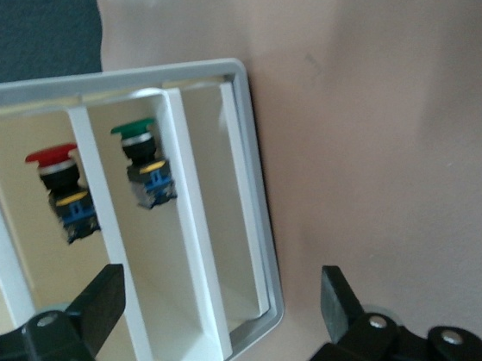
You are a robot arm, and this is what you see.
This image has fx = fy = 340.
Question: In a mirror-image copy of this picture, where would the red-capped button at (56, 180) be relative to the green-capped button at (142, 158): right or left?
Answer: right

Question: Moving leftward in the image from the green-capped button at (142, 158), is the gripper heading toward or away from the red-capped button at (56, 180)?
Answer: toward

